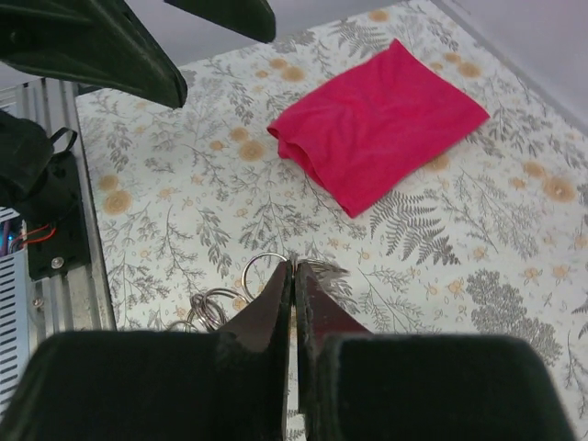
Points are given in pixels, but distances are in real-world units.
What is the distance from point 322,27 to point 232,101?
253mm

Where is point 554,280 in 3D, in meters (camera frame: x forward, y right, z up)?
(0.422, 0.305, -0.067)

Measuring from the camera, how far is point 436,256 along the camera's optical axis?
1.447ft

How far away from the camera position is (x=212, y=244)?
45.8 centimetres

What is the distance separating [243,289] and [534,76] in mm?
594

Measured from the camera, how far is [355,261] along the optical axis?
0.441m

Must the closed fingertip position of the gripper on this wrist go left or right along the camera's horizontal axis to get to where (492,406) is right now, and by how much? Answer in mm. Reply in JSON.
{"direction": "right", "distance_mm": 17}

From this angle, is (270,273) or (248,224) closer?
(270,273)

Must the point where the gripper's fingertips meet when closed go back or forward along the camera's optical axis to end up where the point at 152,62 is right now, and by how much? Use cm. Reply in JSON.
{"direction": "back", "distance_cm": 2.7}

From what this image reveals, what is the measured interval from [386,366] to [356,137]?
0.503 metres

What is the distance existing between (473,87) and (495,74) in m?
0.056

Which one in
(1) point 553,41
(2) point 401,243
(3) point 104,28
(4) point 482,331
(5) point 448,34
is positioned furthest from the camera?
(5) point 448,34

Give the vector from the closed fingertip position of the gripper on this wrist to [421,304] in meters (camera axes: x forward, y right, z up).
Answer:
(0.263, 0.143, -0.073)

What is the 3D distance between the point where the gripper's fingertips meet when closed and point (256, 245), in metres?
0.311

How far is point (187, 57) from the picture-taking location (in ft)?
2.218

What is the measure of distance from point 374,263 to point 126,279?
0.997ft

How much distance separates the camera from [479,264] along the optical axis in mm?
435

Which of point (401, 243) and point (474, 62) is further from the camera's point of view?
point (474, 62)

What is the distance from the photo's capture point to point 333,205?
482 mm

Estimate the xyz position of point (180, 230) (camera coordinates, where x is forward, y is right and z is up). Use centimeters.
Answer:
(47.0, -15.3, -0.7)

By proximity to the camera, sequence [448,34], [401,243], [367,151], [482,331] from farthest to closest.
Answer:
[448,34]
[367,151]
[401,243]
[482,331]

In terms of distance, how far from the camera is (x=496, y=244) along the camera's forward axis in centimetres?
44.8

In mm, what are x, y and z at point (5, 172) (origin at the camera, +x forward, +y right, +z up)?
(363, -298, 54)

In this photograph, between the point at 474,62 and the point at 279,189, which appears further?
the point at 474,62

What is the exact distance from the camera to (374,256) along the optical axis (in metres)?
0.444

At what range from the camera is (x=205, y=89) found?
0.605 metres

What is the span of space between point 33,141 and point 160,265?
19.4 cm
